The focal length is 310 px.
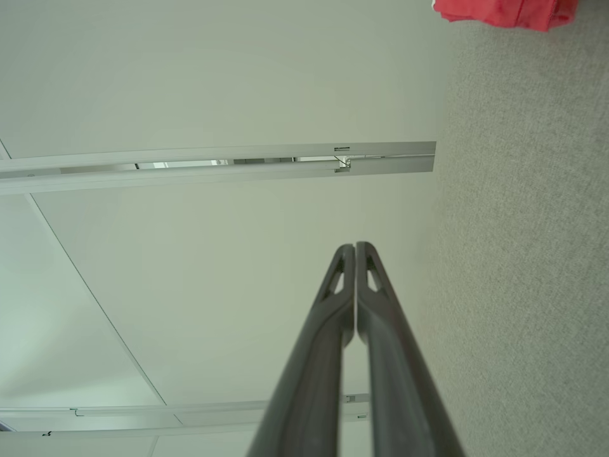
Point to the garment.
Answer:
[503, 11]

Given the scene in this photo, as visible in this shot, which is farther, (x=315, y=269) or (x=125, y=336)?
(x=125, y=336)

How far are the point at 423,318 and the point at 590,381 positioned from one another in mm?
308

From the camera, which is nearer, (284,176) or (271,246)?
(284,176)

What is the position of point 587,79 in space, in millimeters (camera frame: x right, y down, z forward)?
(142, -76, 137)

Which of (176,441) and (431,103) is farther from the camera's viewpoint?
(176,441)

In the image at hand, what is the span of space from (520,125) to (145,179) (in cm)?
78.9

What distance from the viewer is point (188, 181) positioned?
30.67 inches

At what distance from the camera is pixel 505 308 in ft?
0.717

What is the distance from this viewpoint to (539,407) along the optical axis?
184 millimetres

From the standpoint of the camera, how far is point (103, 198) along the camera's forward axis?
0.826 m

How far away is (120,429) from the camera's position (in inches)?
56.62

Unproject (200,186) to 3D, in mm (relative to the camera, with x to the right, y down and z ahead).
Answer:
(-247, -100, 790)

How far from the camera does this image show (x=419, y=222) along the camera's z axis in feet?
2.611

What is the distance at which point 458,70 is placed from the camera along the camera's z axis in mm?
301

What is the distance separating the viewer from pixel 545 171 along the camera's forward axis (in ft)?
0.560

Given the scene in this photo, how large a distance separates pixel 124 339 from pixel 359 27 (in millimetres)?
1158

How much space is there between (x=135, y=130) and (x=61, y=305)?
2.177 ft
